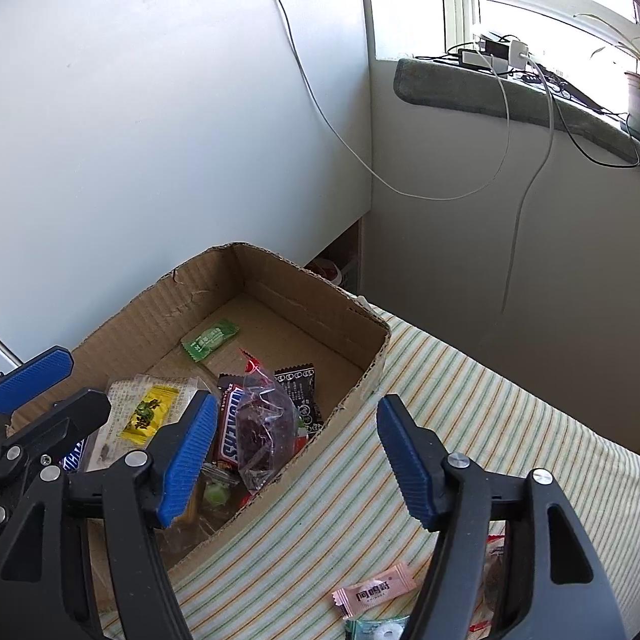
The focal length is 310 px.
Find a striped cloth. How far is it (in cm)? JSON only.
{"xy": [343, 525], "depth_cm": 15.9}
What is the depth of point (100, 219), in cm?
22.3
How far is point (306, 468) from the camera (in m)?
0.180
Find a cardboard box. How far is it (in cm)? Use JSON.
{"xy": [293, 317], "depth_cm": 25.8}
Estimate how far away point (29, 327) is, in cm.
20.1
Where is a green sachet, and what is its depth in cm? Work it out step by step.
Position in the image: (212, 338)
Endpoints: (188, 353), (235, 325)
Apparent size = √((235 − 188)² + (353 − 325)²) = 55 px
Real size ≈ 4.7 cm
Depth = focal length × real size ÷ apparent size = 310 × 4.7 ÷ 55 = 26.5 cm
